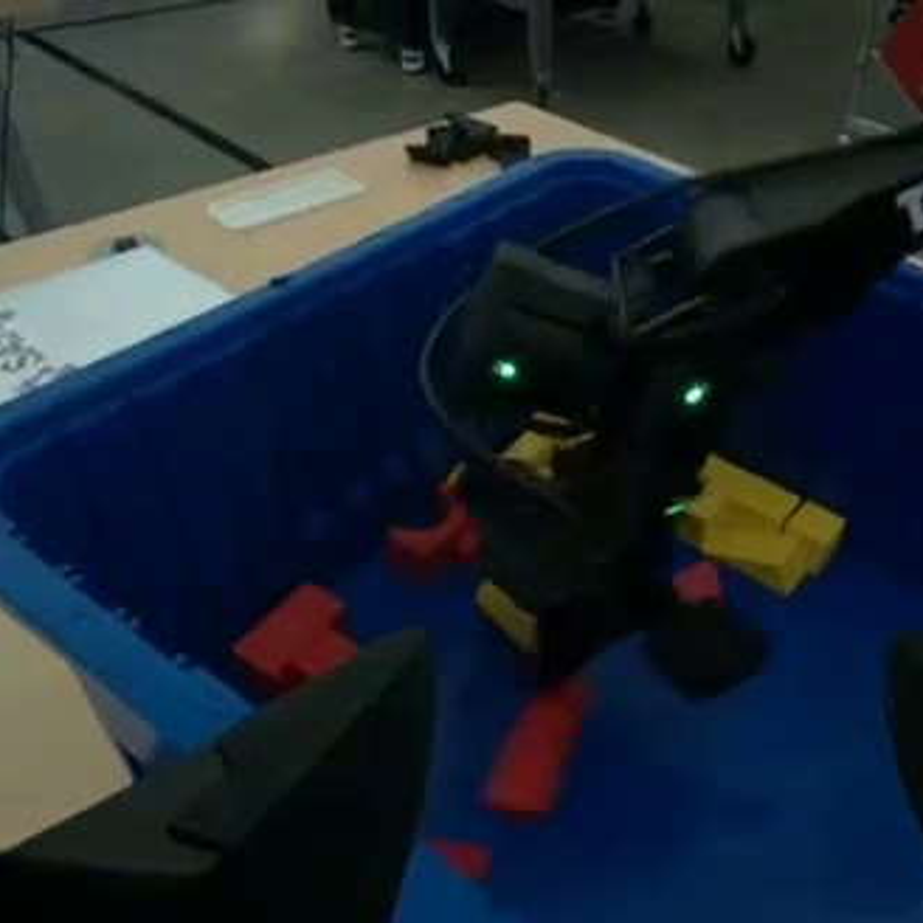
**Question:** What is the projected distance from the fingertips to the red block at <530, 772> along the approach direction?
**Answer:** 295 millimetres

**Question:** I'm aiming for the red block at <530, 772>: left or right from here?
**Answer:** left

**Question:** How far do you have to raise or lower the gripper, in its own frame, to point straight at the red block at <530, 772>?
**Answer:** down: 226 millimetres

